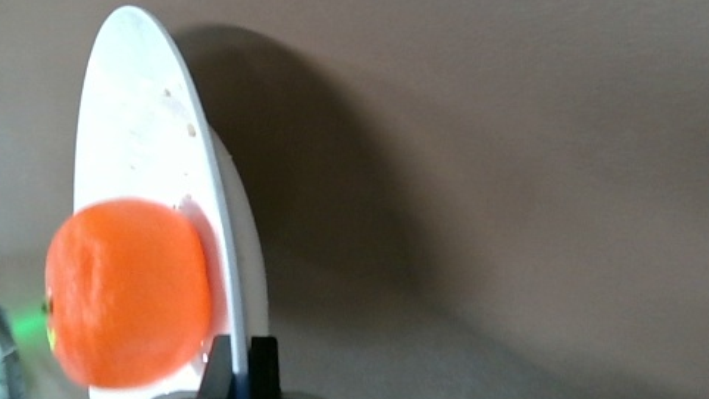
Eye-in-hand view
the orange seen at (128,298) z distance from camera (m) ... 0.187
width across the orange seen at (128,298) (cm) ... 5.6
